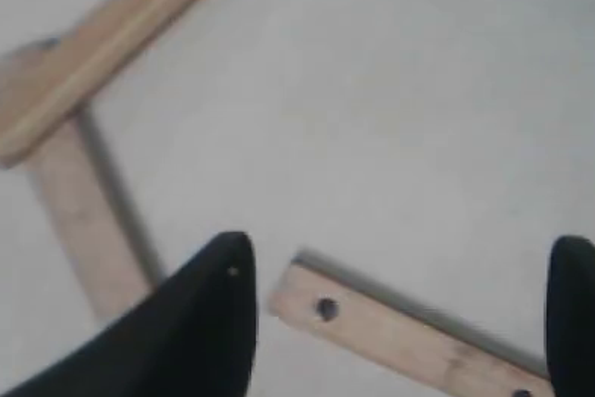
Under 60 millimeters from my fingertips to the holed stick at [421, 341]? no
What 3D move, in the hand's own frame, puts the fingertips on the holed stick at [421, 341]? 6 millimeters to the right, 90 millimeters down, 97 millimeters forward
